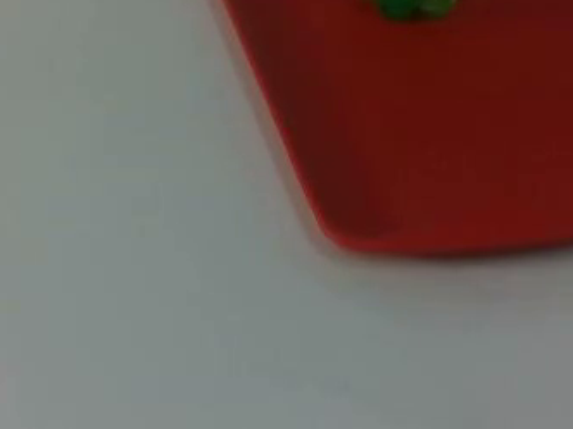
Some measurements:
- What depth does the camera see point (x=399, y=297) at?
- It's 0.494 metres away.
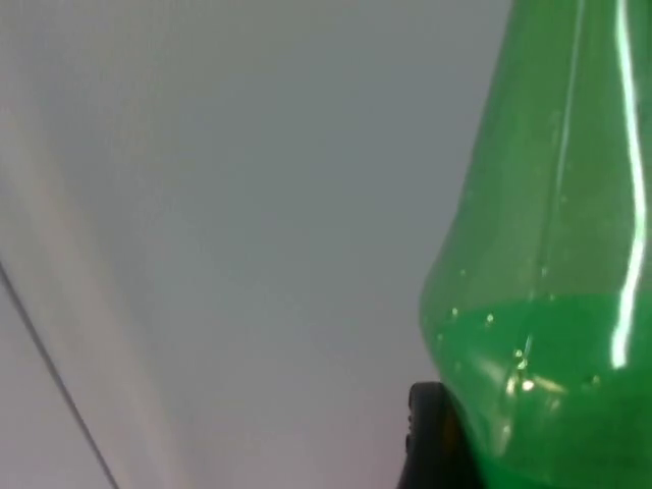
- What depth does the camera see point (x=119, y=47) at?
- It's 0.298 metres away.
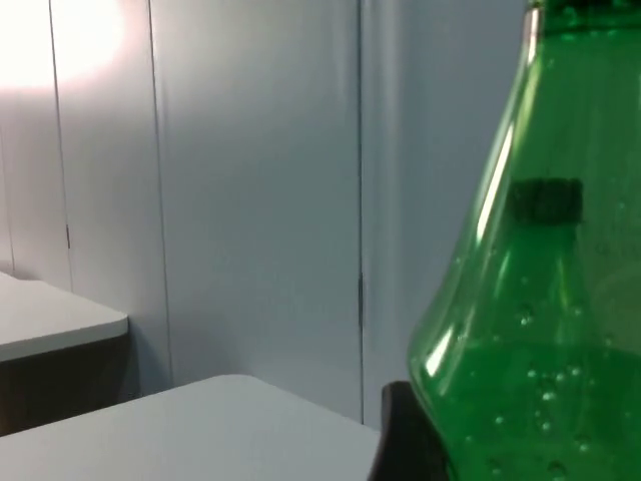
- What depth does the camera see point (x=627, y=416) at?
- It's 0.100 metres away.
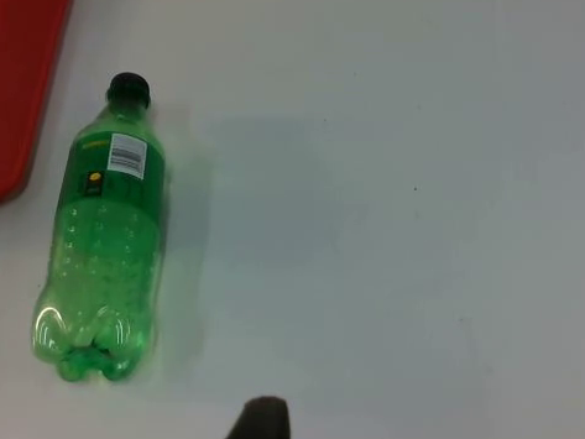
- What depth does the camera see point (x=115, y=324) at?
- It's 0.422 metres away.
